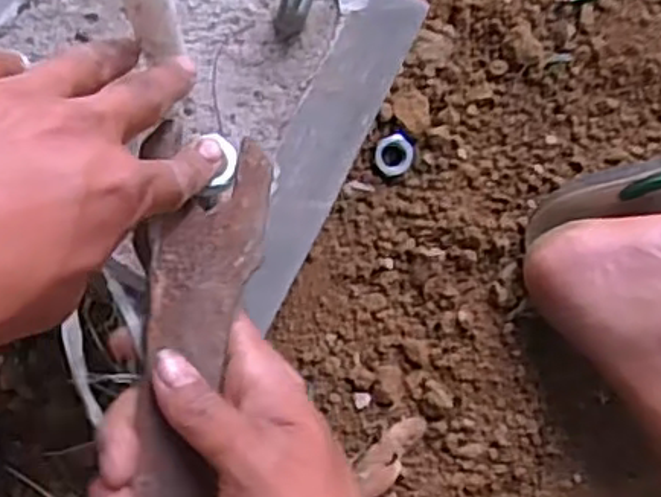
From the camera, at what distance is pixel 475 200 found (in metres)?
0.560

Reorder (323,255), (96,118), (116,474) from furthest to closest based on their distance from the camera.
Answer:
(323,255) > (116,474) > (96,118)

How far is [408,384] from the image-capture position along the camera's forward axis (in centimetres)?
53.4

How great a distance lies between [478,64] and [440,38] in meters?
0.033

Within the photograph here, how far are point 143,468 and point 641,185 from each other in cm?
35.5

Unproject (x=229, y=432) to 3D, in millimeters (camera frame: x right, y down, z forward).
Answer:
(-38, 70, 317)

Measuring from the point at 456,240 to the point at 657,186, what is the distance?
124 mm

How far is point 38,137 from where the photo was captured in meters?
0.258

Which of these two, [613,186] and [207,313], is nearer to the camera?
[207,313]

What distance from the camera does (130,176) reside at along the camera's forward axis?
274mm

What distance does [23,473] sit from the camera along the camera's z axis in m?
0.489

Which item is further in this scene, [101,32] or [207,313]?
[101,32]

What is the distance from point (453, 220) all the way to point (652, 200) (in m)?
0.124

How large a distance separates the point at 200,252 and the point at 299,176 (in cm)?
8.6

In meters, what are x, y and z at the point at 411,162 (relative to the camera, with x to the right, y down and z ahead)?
(0.051, -0.054, 0.548)

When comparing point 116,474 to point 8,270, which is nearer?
point 8,270

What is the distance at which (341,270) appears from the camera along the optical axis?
0.526 meters

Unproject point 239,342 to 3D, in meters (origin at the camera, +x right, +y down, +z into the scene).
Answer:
(-0.038, 0.039, 0.355)

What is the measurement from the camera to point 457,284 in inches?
21.53

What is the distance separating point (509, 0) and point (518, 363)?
0.793 feet

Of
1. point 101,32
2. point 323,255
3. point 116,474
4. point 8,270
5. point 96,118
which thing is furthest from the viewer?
point 323,255

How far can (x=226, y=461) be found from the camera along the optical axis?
1.026 ft

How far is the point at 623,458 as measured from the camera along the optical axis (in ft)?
1.818
